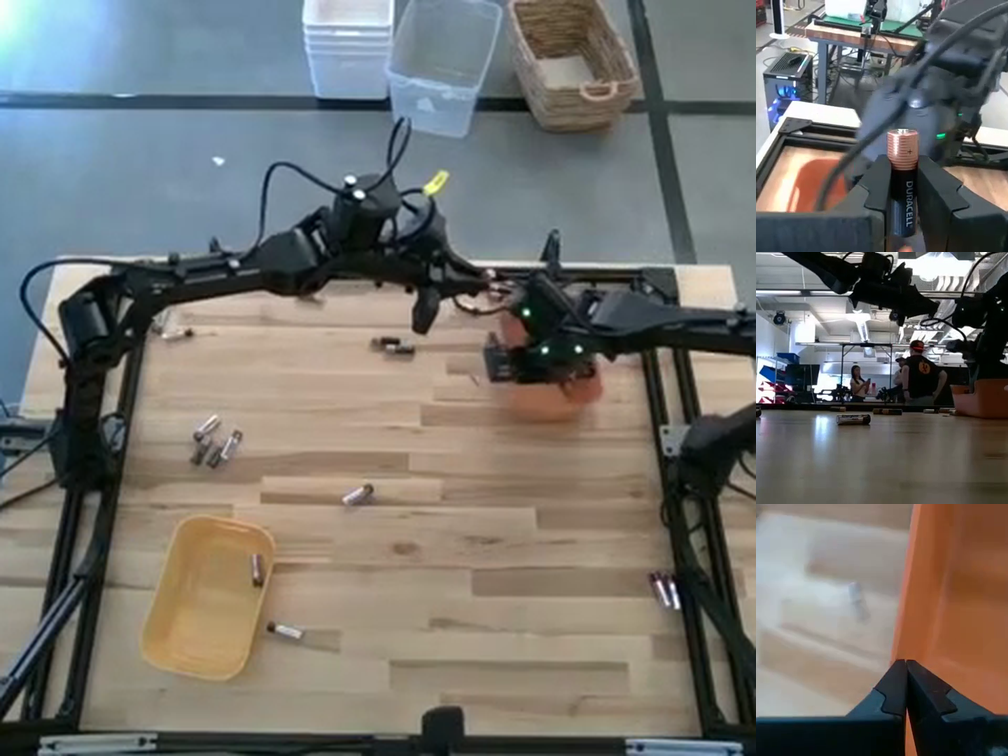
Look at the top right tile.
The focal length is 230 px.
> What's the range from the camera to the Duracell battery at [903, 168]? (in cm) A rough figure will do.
About 10 centimeters from the camera.
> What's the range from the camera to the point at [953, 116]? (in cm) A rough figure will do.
About 18 centimeters from the camera.
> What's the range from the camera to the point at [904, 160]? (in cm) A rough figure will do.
About 9 centimeters from the camera.
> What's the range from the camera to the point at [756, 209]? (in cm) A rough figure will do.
About 35 centimeters from the camera.
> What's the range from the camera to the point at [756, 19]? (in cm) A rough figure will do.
About 401 centimeters from the camera.
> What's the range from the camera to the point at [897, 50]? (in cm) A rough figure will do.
About 139 centimeters from the camera.
